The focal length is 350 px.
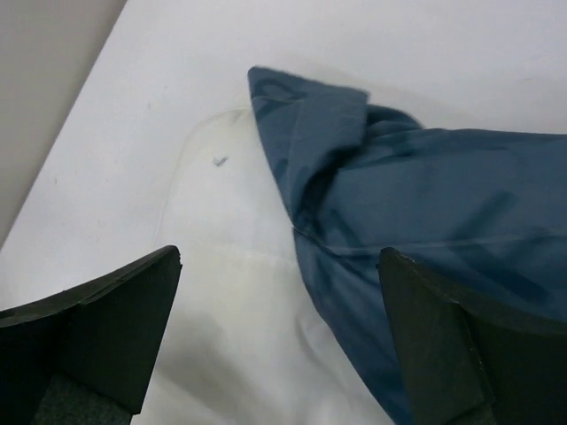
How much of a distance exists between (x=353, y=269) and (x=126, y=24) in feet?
1.510

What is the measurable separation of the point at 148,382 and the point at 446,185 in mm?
167

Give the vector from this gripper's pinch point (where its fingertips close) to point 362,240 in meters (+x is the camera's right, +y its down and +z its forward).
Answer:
(0.048, -0.003, 0.055)

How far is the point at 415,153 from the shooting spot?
0.205 metres

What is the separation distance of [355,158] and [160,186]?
0.831ft

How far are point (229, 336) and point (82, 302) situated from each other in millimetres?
174

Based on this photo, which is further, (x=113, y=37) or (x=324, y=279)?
(x=113, y=37)

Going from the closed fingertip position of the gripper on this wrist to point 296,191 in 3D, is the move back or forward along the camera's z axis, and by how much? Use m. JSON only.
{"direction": "forward", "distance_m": 0.069}

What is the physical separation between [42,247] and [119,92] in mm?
239

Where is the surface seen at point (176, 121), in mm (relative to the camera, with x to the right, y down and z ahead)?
(-128, -102, 390)

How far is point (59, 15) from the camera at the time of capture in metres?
0.457

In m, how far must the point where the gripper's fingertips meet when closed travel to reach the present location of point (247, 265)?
0.108

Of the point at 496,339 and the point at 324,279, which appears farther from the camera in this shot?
the point at 324,279

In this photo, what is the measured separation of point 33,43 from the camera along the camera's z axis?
1.485 feet

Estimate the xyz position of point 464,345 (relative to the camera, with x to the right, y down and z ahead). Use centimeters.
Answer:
(3.8, 2.9, 7.6)

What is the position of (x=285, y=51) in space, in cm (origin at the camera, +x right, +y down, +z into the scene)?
(-0.5, -15.5, 33.3)

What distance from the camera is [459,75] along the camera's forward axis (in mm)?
260

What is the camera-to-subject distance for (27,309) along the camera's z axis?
0.082m

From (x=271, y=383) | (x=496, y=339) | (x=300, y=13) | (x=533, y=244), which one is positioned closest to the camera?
(x=496, y=339)

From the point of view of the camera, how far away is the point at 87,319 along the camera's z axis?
8.4 centimetres

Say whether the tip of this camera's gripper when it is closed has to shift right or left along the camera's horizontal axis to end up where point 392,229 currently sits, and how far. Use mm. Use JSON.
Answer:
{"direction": "right", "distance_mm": 63}

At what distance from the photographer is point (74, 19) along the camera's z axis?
0.471 m

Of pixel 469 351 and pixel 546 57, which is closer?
pixel 469 351

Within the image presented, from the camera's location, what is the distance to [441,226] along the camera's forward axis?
0.184 metres

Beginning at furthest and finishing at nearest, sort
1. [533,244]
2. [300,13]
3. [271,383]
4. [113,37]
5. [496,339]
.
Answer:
1. [113,37]
2. [300,13]
3. [271,383]
4. [533,244]
5. [496,339]

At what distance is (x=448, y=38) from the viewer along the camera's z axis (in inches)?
10.52

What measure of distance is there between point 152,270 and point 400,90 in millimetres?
239
